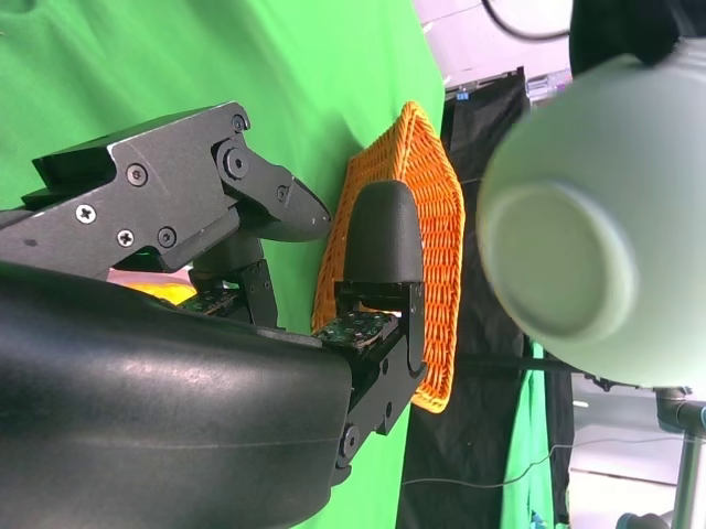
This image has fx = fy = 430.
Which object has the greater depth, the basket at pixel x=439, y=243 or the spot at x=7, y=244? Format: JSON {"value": "basket at pixel x=439, y=243"}
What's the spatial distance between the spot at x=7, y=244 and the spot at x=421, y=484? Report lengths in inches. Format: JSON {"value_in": 35.2}
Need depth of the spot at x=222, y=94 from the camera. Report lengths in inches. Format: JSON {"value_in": 12.2}
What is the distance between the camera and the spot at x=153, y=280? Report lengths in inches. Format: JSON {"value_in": 9.4}
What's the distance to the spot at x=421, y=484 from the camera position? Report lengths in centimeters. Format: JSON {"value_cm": 83.0}
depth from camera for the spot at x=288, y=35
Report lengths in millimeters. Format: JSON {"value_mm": 390}
